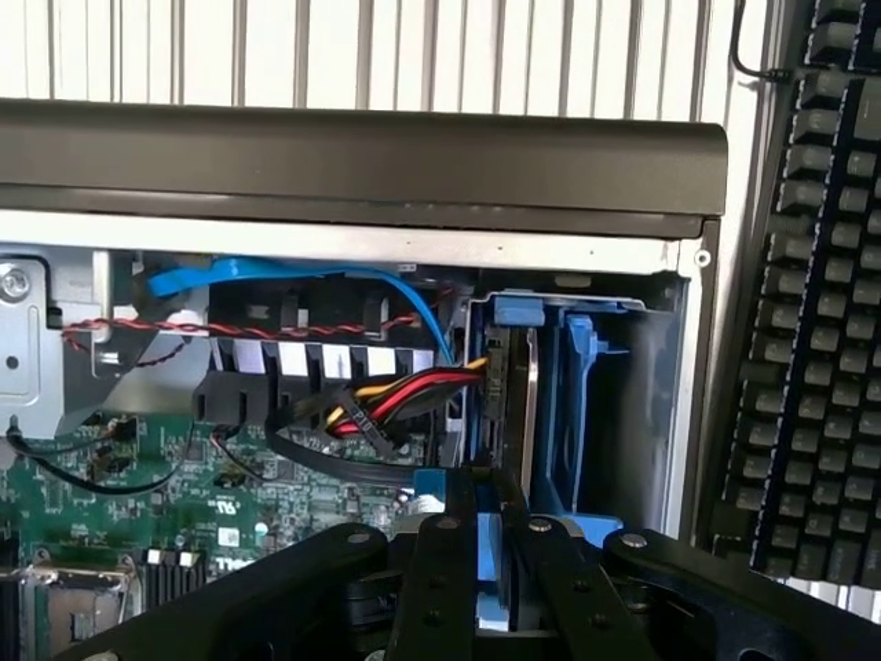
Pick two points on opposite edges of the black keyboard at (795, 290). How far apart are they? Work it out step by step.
Physical size ≈ 27.4 cm
Edges: (795, 98), (795, 577)
Size in pixels = 577 − 98 = 479 px
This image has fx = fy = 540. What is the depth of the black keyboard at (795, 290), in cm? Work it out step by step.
Depth = focal length × physical size / size in pixels = 540 × 27.4 / 479 = 30.9 cm
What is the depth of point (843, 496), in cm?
30.9
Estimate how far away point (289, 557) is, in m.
0.091
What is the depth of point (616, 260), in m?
0.165
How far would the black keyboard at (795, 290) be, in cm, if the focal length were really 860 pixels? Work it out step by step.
Depth = focal length × physical size / size in pixels = 860 × 27.4 / 479 = 49.2 cm
